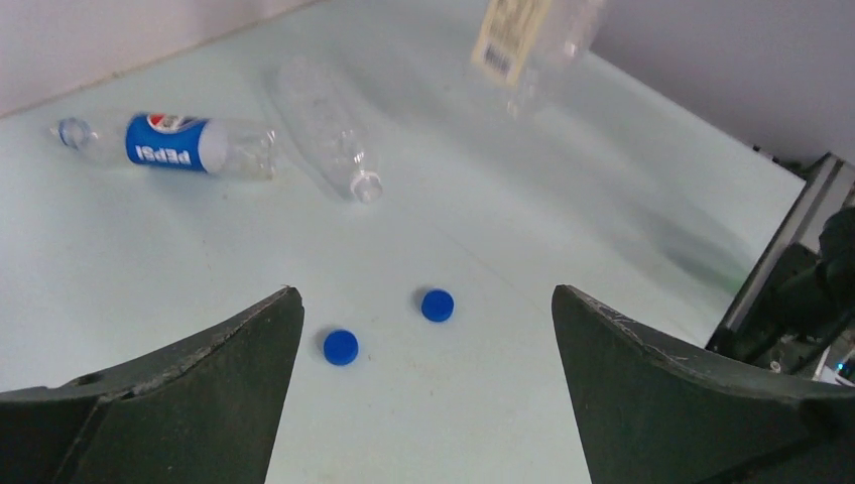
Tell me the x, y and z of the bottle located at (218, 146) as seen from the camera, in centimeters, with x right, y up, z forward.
(-21.5, 9.8, 43.7)
